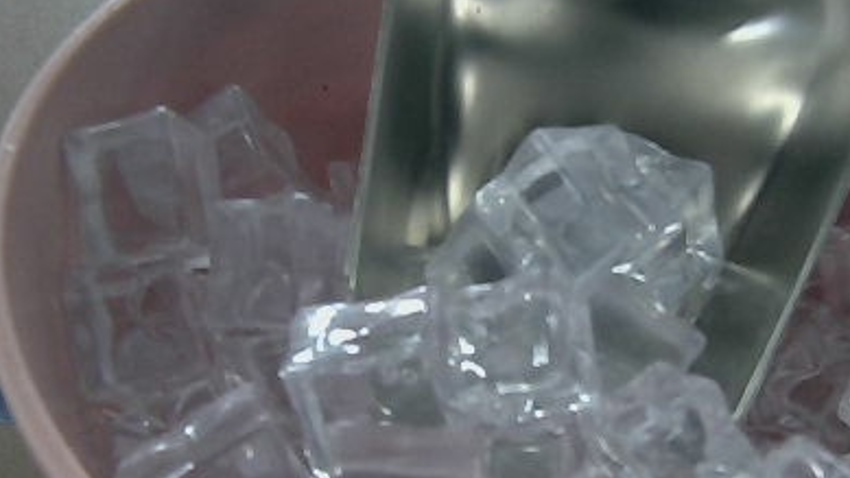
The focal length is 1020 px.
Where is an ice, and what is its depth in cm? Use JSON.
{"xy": [143, 175], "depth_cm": 18.7}
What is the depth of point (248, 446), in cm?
16.6
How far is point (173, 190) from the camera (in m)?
0.190
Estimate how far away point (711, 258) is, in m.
0.192
